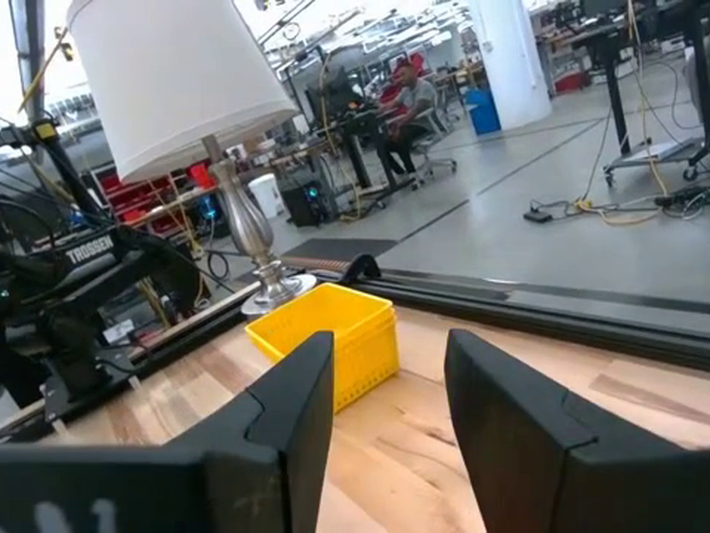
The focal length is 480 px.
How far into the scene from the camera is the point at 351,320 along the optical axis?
54.0 centimetres

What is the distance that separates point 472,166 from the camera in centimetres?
463.6

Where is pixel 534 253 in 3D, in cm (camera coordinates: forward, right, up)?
(268.4, 99.5, 6.9)

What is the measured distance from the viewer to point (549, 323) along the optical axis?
443 mm

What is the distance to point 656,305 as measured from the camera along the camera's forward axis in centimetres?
193.4

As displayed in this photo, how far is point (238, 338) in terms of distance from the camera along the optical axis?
2.372 feet

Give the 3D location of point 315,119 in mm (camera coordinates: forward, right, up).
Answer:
(4258, -348, 1299)

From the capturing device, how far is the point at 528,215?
3.188m

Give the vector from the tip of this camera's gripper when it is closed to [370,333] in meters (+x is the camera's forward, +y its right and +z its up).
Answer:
(0.335, 0.005, -0.043)

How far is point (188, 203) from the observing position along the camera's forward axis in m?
3.721

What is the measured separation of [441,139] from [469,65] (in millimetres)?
847

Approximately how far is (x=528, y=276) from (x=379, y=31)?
316.7 centimetres

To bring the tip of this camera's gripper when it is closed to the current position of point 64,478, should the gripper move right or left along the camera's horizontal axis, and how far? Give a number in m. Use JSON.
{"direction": "left", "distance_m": 0.030}

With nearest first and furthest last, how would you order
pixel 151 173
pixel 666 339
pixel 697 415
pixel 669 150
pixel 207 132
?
pixel 697 415 < pixel 666 339 < pixel 207 132 < pixel 151 173 < pixel 669 150

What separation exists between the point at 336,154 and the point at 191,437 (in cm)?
437.9

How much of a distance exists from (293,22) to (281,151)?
3.909 feet

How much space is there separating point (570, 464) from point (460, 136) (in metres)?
5.628

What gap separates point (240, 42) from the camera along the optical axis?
0.594 m

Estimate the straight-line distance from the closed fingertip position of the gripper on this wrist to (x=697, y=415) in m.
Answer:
0.300

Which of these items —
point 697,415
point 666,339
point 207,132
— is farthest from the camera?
point 207,132

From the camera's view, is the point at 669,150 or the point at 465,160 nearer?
the point at 669,150

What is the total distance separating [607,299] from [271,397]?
229.1 centimetres

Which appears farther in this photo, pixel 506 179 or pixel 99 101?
pixel 506 179

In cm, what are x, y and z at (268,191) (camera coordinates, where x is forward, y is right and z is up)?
(452.1, -81.3, 70.0)

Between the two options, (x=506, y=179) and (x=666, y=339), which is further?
(x=506, y=179)

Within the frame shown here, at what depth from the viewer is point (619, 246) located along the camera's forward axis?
8.153 ft

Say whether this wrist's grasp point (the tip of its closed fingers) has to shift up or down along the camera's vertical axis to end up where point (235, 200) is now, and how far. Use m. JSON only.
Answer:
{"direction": "up", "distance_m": 0.108}
